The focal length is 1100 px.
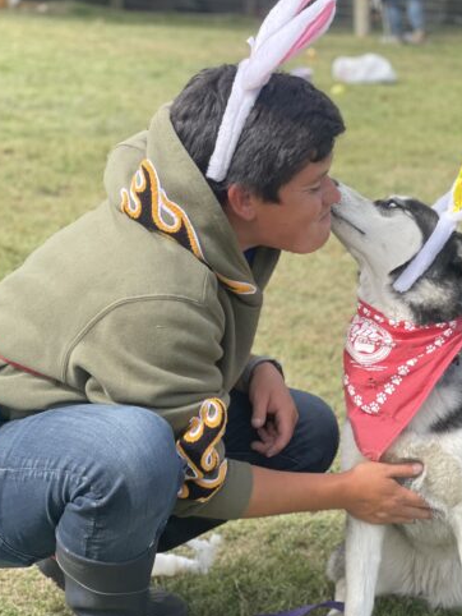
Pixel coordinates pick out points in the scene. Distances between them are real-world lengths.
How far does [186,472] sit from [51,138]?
5706mm

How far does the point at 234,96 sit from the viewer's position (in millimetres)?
2208

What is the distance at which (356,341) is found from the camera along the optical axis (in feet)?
8.81

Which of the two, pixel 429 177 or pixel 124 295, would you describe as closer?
pixel 124 295

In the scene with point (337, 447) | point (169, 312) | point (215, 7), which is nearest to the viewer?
point (169, 312)

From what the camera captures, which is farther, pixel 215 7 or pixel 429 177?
pixel 215 7

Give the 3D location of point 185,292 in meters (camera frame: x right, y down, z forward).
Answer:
(-0.09, -0.03, 2.24)

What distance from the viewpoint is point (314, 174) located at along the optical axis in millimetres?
2348

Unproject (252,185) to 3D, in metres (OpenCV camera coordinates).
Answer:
(0.04, -0.25, 2.28)

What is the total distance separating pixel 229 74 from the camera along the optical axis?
231cm

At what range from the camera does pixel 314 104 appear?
2.31m

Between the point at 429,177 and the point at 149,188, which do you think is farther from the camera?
the point at 429,177

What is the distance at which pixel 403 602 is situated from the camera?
2.94 m

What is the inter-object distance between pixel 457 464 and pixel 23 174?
4896 millimetres

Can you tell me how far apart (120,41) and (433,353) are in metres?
9.95

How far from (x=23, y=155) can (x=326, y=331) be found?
10.2ft

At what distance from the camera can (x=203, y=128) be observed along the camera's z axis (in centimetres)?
227

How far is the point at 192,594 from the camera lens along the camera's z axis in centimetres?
298

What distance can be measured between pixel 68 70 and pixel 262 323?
5.49 meters

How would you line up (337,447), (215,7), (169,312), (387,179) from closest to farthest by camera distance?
1. (169,312)
2. (337,447)
3. (387,179)
4. (215,7)

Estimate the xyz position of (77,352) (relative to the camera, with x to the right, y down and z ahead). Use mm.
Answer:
(-313, 90, 2261)

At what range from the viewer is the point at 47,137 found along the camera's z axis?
776cm

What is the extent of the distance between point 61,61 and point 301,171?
8.39 metres
